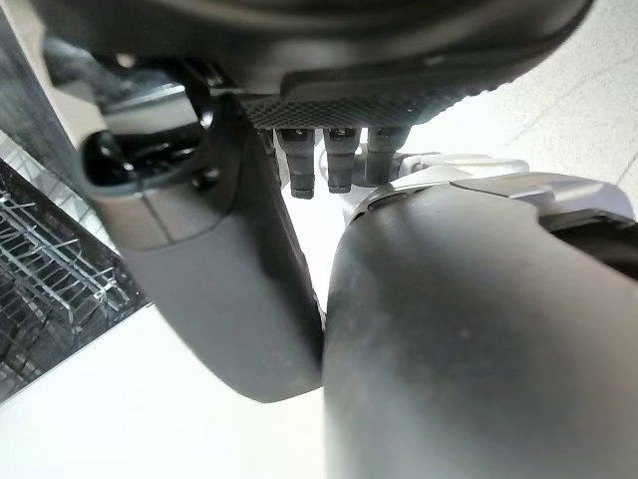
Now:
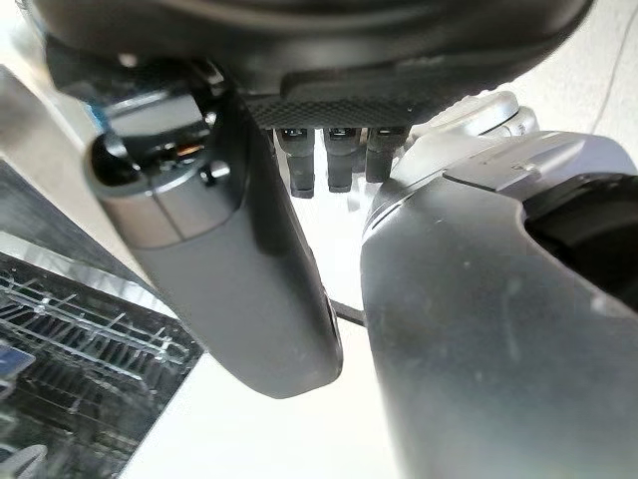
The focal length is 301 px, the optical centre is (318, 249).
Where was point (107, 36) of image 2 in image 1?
on the gripper
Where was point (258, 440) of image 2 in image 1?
[167, 410]
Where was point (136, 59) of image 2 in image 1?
on the gripper
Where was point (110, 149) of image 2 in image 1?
on the gripper
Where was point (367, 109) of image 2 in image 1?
on the gripper
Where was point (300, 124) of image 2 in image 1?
on the gripper
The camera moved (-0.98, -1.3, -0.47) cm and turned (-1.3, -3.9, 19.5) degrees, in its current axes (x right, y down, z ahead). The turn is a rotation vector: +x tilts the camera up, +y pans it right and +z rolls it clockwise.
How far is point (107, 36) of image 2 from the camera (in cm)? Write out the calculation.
Match in image 1: it moves with the camera, so can't triangulate
Depth ≈ 3.8 cm
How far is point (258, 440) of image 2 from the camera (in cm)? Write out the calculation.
Match in image 1: (167, 410)
Lens distortion: small
Corrected for the turn = (167, 410) rotated by (1.3, 3.9, -19.5) degrees = (251, 434)
Parallax in x = 251 − 258 = -7 px, too small to triangulate
Depth ≈ 46.9 cm
